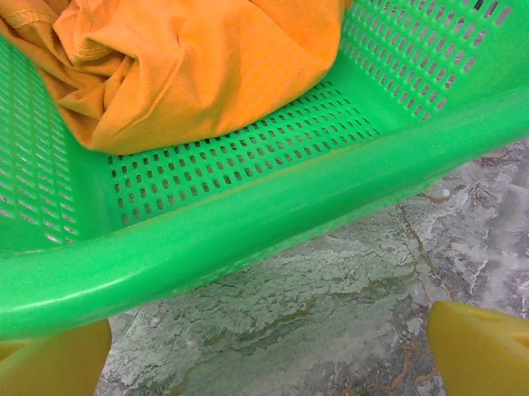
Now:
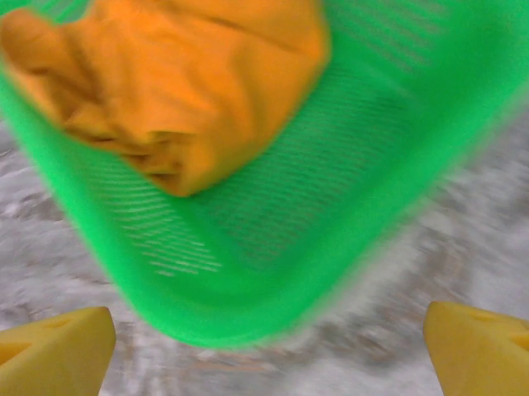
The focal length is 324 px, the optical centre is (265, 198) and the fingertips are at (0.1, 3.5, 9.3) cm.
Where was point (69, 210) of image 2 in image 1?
out of view
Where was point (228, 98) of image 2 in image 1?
[202, 51]
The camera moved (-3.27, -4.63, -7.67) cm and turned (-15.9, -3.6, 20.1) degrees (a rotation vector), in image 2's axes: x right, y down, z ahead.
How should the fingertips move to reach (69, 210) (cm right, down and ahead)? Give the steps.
Match in image 1: out of view, so can't triangulate
Depth ≈ 17.9 cm
Right of the camera ≈ -11.0 cm
Down from the camera ≈ 0.7 cm
Offset = (right, down, depth) − fingertips = (-11.0, 0.7, 17.9) − (0.1, 3.5, 9.3) = (-11.1, -2.8, 8.6) cm
Between the fingers? no
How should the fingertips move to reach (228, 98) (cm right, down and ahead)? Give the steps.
Match in image 1: (202, 51)
Lens distortion: small
Corrected for the turn = (202, 51) rotated by (15.9, 3.6, -20.1) degrees = (142, -36)
Disparity in y = -36 − 98 = -134 px
Pixels from centre = -36 − 198 = -234 px
Depth = (focal length × move down − pixels from centre × move ahead) ÷ disparity = (324 × (-4.63) − (-234) × (-7.67)) ÷ (-134) = (-1500.12 − 1794.78) ÷ (-134) = -3294.9 ÷ (-134) = 24.6 cm
Right of the camera = (x − centre x) × depth ÷ focal length = (228 − 265) × 24.6 ÷ 324 = -2.8 cm
Down from the camera = (y − centre y) × depth ÷ focal length = (98 − 198) × 24.6 ÷ 324 = -7.6 cm
Offset = (right, down, depth) − fingertips = (-2.8, -7.6, 24.6) − (0.1, 3.5, 9.3) = (-2.9, -11.1, 15.3) cm
Between the fingers? no
